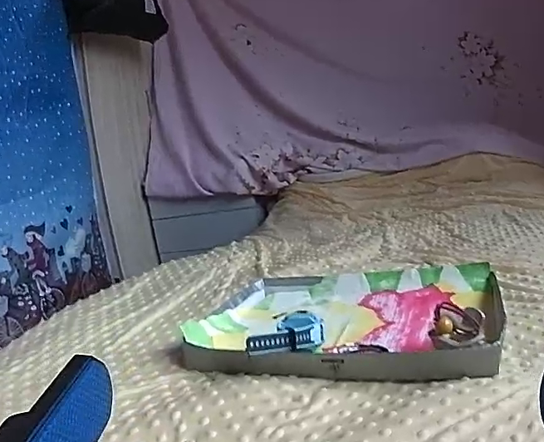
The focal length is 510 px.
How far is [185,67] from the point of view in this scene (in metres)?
1.906

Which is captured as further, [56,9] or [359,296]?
[56,9]

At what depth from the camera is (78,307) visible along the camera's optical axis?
2.619 feet

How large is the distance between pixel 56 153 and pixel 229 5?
1.037 metres

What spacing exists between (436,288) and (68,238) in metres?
1.051

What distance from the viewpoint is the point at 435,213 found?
1.145m

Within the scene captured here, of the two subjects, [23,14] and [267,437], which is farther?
[23,14]

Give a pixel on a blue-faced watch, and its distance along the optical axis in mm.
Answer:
(292, 334), 519 mm

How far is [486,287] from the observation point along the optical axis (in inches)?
25.14

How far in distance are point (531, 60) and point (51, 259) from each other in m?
1.747

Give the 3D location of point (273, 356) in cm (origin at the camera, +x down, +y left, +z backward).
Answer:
(13.9, 0.0, -51.5)

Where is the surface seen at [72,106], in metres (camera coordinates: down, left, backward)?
(-0.342, 0.611, -1.445)

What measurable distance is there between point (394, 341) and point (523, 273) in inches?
10.47

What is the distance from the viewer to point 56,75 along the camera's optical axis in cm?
137.2

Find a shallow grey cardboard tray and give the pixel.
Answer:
(341, 365)

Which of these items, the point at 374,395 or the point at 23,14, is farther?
the point at 23,14

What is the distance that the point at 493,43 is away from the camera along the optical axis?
171.0 centimetres

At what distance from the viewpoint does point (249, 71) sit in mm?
1900

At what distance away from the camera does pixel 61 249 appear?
4.344 feet
